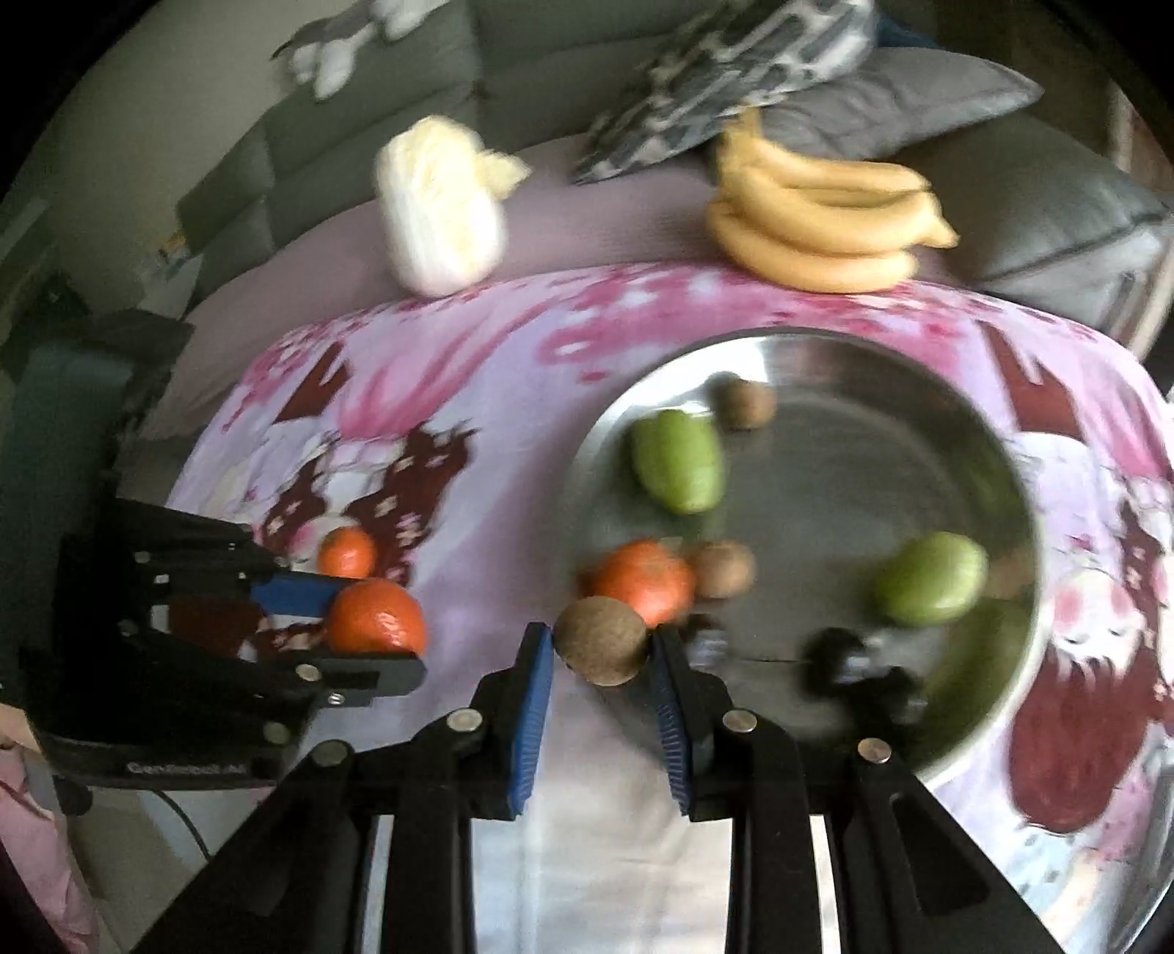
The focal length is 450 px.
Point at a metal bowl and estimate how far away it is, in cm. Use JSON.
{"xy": [939, 459], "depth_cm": 19.1}
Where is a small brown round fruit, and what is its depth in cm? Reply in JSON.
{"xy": [602, 641], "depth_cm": 11.6}
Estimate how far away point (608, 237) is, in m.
0.383
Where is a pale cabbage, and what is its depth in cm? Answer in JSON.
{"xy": [441, 213], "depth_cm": 31.5}
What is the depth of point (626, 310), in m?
0.300
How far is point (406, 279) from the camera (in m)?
0.366
